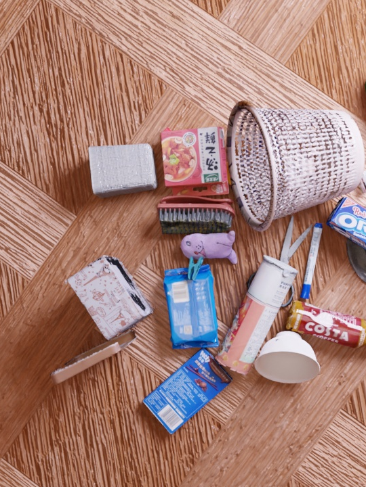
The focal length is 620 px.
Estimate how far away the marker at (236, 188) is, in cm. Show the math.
Edge pixels: (227, 161), (241, 209)
Actual span across the line of sight: about 9.6 cm
Apparent span = sqrt((241 - 227)^2 + (209 - 161)^2) = 50 px
Depth = focal length * actual span / apparent span = 620 * 9.6 / 50 = 119.0 cm
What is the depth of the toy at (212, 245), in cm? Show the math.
Edge pixels: (180, 246), (234, 242)
Actual span across the line of sight: about 10.2 cm
Apparent span = sqrt((234 - 180)^2 + (246 - 242)^2) = 54 px
Depth = focal length * actual span / apparent span = 620 * 10.2 / 54 = 117.1 cm
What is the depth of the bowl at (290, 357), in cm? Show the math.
Edge pixels: (253, 364), (319, 364)
Actual span across the line of sight: about 12.1 cm
Apparent span = 319 - 253 = 66 px
Depth = focal length * actual span / apparent span = 620 * 12.1 / 66 = 113.7 cm
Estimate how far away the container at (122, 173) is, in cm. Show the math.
Edge pixels: (90, 170), (155, 170)
Actual span across the line of sight: about 12.3 cm
Apparent span = 155 - 90 = 65 px
Depth = focal length * actual span / apparent span = 620 * 12.3 / 65 = 117.3 cm
